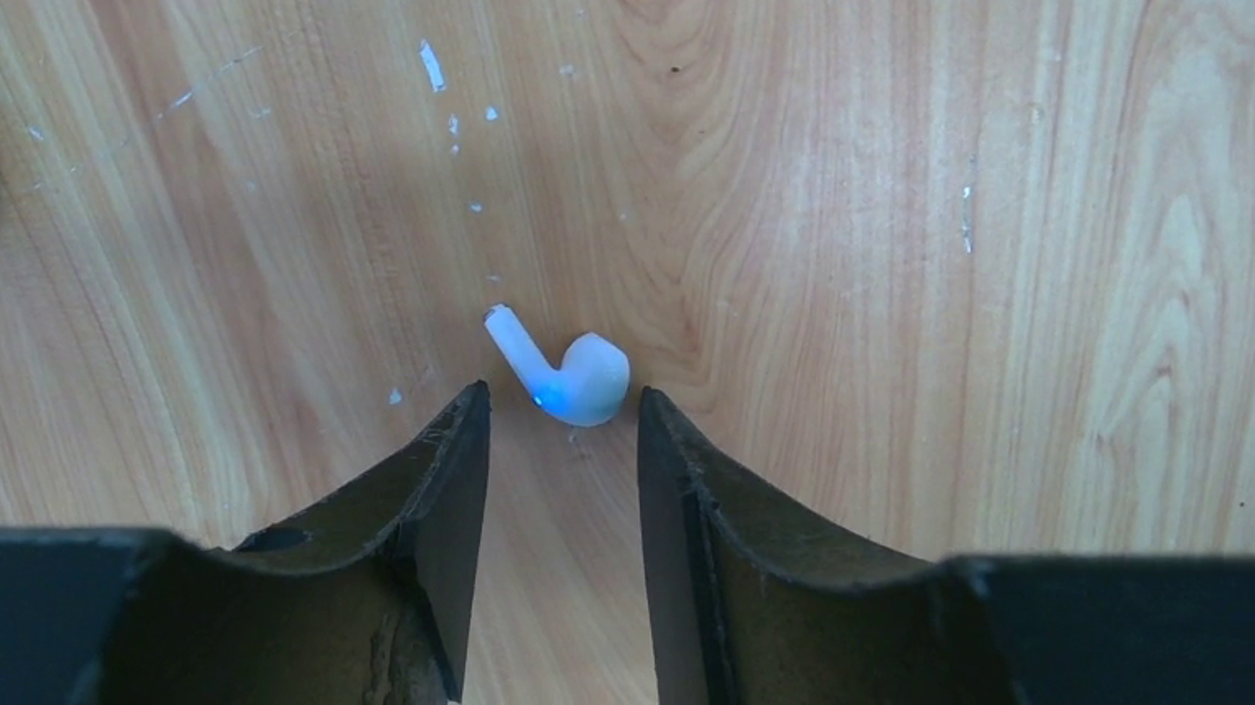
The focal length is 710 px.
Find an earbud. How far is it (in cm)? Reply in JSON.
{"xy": [579, 391], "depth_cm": 14.6}
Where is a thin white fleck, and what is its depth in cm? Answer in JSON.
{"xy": [425, 51], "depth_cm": 12.8}
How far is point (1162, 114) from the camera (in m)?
0.121
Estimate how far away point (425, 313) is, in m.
0.149
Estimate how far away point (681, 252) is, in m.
0.138
